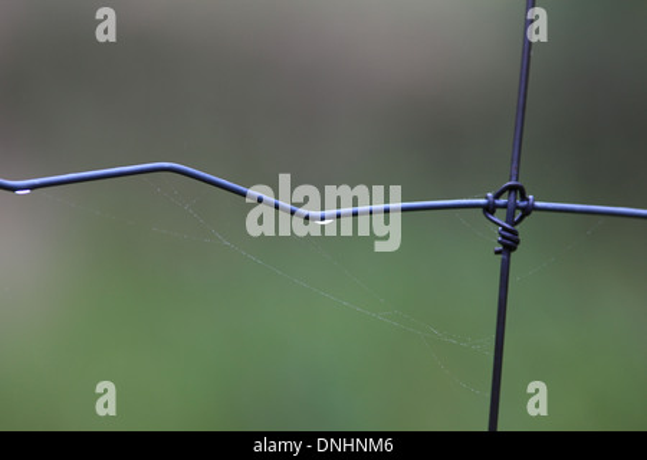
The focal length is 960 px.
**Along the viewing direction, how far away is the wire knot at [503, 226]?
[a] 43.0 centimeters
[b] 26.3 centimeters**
[b]

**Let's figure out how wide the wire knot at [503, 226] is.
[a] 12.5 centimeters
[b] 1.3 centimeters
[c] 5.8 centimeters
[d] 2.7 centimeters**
[b]

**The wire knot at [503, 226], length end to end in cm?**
2.0 centimeters

